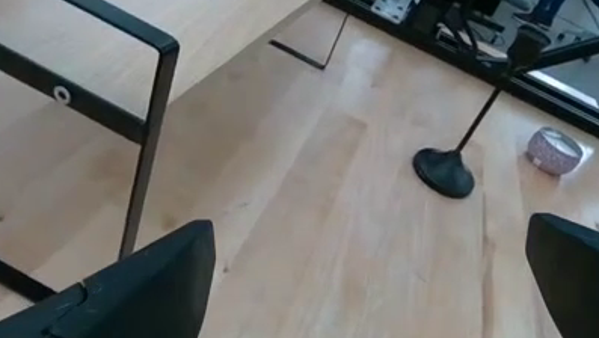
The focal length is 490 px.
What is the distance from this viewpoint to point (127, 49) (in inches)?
8.31

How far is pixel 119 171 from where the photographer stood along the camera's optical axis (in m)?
0.356

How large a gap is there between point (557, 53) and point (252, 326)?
2.074 ft

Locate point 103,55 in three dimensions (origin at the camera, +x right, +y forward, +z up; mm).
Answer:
(-81, 203, 47)

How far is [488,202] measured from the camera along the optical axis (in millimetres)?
493

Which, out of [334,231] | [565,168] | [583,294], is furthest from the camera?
[565,168]

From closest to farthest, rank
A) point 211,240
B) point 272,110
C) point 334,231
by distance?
point 211,240
point 334,231
point 272,110

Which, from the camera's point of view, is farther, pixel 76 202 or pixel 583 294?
pixel 76 202

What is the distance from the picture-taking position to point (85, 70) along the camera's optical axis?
7.53 inches

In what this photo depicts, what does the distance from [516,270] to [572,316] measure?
0.374 m

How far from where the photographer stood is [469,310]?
0.375 m

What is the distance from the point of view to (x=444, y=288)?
0.382 metres

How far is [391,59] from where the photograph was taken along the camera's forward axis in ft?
2.233

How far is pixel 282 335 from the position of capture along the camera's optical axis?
12.05 inches

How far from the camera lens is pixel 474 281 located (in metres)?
0.400

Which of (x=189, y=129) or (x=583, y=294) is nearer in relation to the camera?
(x=583, y=294)

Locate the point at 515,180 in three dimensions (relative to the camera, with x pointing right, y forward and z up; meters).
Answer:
(0.247, 0.548, -0.013)

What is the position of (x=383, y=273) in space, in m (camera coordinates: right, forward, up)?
(0.065, 0.373, -0.080)

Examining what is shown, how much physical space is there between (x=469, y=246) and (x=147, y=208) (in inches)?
10.81

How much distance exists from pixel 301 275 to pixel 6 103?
250mm

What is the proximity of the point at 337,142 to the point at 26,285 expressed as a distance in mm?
294

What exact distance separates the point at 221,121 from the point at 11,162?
16.9cm

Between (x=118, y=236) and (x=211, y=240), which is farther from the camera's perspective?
(x=118, y=236)
